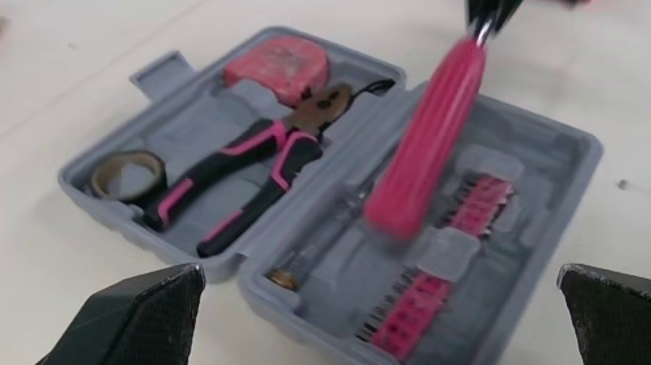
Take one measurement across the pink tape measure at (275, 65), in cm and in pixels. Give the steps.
True size ≈ 6.2 cm
Edge pixels: (242, 54), (327, 82)
Size in pixels = sqrt((327 - 242)^2 + (82 - 54)^2) = 89 px
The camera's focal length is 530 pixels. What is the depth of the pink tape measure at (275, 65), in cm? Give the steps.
Distance = focal length * true size / size in pixels = 530 * 6.2 / 89 = 36.9 cm
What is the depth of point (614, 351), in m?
0.085
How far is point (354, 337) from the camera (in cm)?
22.4
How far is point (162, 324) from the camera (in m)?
0.079
